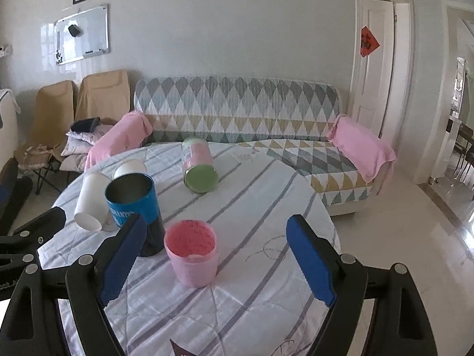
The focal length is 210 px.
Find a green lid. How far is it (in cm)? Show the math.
Position in the image: (202, 178)
Edges: (184, 178), (218, 178)
Size in pixels = 218 − 184 = 34 px
True size ≈ 6.3 cm
Distance from the camera = focal length × true size ÷ size in pixels = 210 × 6.3 ÷ 34 = 38.9 cm
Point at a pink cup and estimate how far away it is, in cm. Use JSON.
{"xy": [189, 241], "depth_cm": 25.9}
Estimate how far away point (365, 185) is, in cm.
101.4
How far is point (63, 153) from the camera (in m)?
1.191
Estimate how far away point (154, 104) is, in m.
1.367
